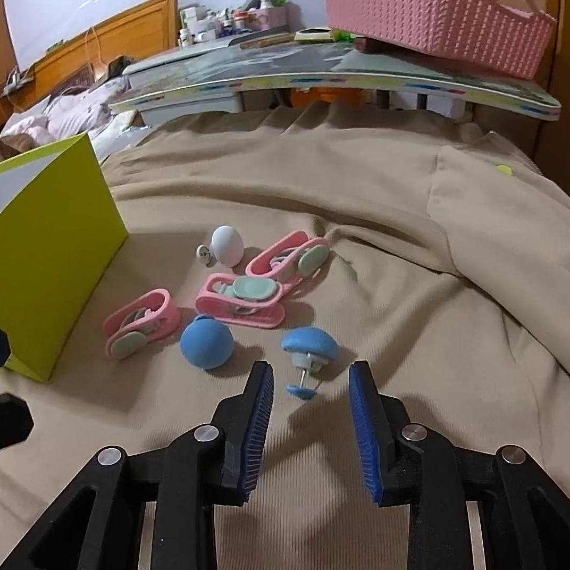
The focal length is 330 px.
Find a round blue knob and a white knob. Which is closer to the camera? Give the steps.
Round blue knob: at (206, 343), depth ≈ 14.5 cm
White knob: at (227, 245), depth ≈ 19.3 cm
Compare the depths: 14.5 < 19.3
Answer: round blue knob
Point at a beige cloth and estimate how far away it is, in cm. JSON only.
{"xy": [370, 218], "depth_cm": 19.9}
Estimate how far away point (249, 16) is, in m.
0.82
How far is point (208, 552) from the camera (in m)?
0.04
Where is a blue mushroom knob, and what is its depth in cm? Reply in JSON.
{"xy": [310, 343], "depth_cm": 13.9}
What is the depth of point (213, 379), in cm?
15.4
